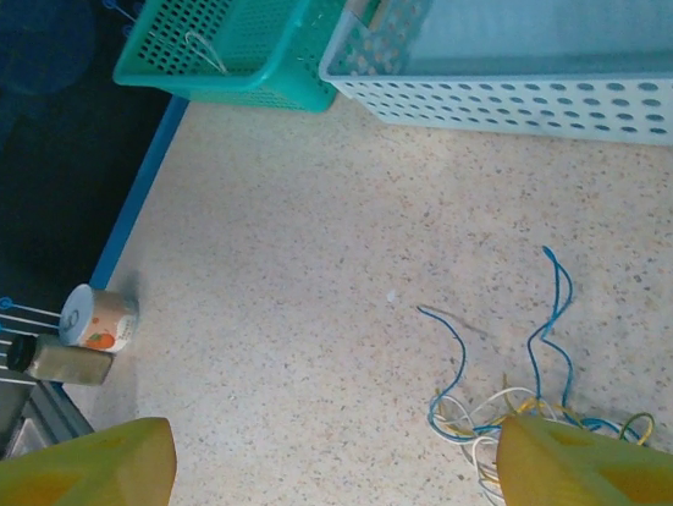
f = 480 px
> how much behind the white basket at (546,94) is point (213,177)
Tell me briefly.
Around 308 millimeters, I think.
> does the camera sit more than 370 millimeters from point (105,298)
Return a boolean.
True
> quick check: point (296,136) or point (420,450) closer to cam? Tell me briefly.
Point (420,450) is closest.
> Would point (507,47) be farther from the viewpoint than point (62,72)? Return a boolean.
False
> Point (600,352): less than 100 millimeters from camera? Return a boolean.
False
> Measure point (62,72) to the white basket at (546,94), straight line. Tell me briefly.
Around 634 millimeters, point to point.
